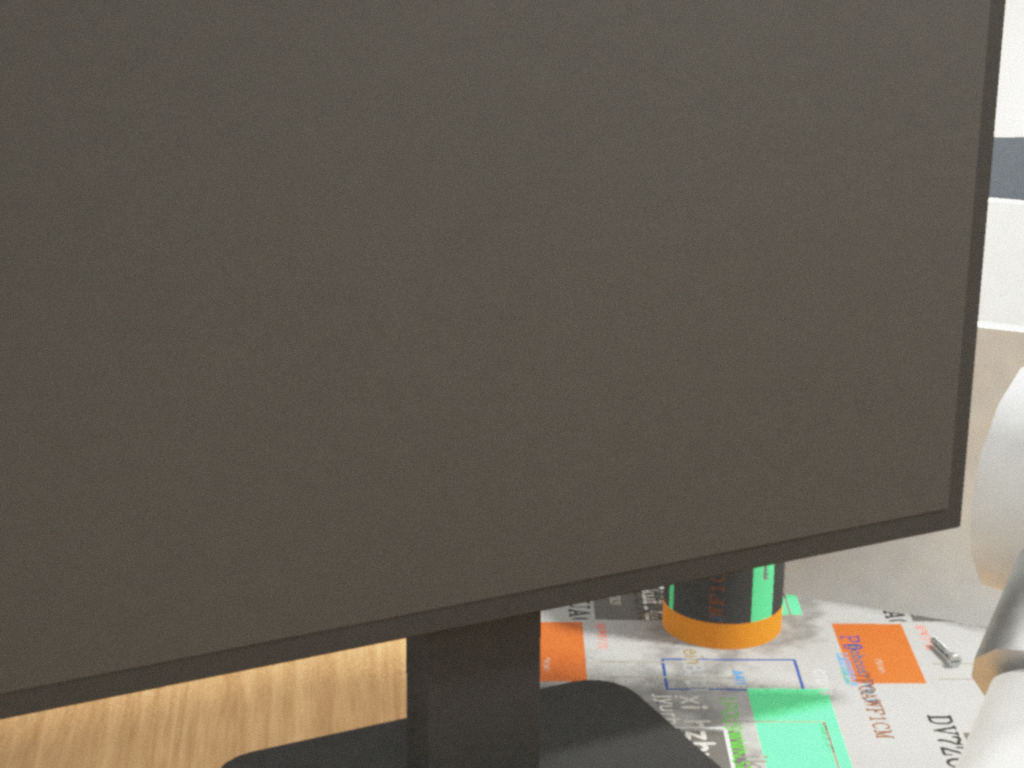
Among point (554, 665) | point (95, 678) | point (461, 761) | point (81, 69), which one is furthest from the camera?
point (554, 665)

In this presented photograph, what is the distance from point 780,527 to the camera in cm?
91.9

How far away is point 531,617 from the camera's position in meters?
0.885

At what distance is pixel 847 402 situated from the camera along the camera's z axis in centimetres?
91.4

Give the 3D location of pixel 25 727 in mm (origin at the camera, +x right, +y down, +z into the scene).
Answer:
(-239, 169, 976)

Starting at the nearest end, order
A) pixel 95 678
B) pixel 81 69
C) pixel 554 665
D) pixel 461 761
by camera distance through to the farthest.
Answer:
pixel 81 69 → pixel 95 678 → pixel 461 761 → pixel 554 665

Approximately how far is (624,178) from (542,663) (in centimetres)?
31.9

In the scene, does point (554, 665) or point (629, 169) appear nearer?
point (629, 169)

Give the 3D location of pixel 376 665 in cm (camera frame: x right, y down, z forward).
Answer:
(-7.1, 14.8, 104.2)

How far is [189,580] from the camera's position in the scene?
0.794 m

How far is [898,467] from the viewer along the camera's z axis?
93.9 centimetres

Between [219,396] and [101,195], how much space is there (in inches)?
3.71

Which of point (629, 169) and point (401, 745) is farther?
point (401, 745)

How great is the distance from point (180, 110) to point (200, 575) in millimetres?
188

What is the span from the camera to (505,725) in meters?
0.896

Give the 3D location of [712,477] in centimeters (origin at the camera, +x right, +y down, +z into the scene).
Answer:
(9.0, 4.2, 89.3)

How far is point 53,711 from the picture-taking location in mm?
992

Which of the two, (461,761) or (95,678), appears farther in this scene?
(461,761)

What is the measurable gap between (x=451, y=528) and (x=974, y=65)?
313 millimetres

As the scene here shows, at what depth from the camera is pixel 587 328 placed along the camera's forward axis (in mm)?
841

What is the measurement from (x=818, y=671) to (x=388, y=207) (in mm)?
395

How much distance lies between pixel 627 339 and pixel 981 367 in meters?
0.279

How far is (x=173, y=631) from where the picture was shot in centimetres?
79.8
